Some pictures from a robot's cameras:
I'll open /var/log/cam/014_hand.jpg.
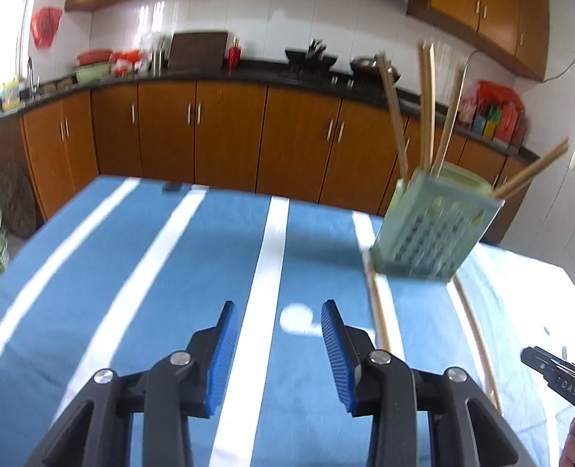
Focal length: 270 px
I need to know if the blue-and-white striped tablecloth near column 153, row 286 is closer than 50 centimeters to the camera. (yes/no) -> Yes
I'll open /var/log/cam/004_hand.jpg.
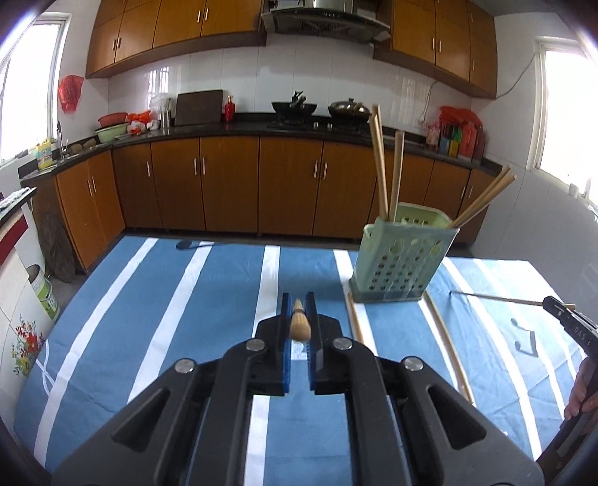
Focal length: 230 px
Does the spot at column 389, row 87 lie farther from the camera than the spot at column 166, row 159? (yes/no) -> Yes
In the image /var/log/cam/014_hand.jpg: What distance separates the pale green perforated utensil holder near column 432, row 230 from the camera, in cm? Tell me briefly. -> Depth: 27 centimeters.
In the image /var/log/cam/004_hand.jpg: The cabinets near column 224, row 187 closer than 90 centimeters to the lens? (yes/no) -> No
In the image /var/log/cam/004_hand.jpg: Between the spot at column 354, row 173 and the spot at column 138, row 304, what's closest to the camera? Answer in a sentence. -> The spot at column 138, row 304 is closer.
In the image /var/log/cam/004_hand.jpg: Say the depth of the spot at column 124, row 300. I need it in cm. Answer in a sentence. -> The spot at column 124, row 300 sits about 28 centimeters away.
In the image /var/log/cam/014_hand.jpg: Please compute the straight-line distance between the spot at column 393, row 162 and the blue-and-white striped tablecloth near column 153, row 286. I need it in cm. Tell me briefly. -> 143 centimeters or so.
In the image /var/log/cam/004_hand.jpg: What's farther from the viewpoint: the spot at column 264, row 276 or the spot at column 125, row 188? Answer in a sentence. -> It's the spot at column 125, row 188.
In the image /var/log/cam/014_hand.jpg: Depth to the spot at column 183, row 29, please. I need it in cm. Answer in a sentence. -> The spot at column 183, row 29 sits about 139 centimeters away.
